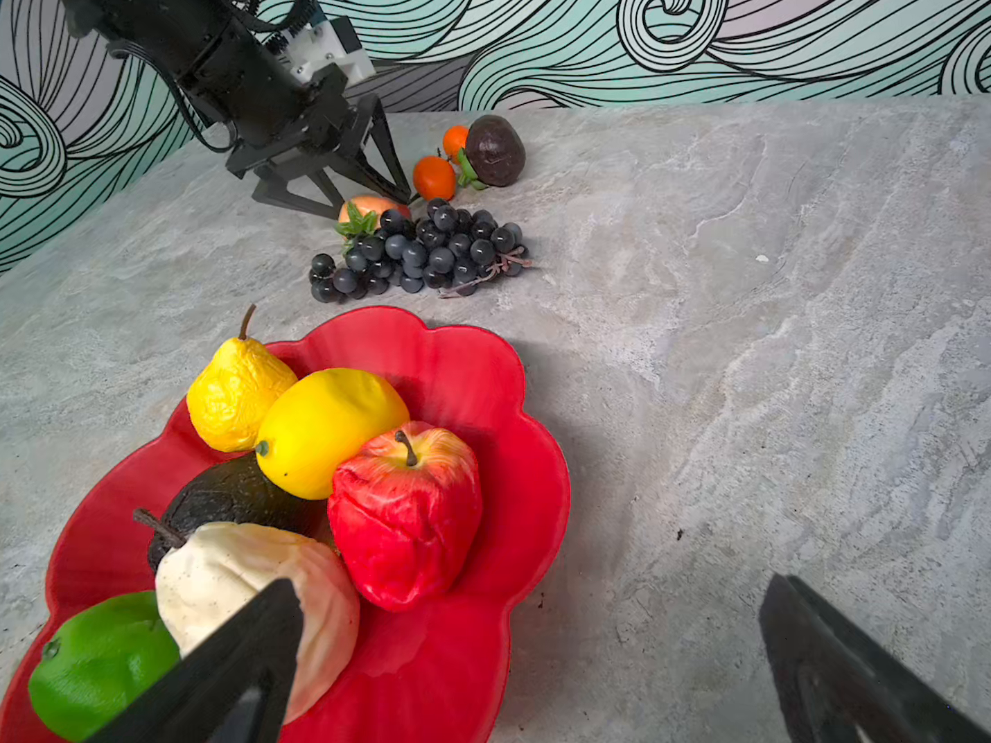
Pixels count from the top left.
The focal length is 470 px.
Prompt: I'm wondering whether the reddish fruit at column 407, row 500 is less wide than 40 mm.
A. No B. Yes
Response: A. No

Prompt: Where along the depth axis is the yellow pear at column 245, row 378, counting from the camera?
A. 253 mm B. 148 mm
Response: A. 253 mm

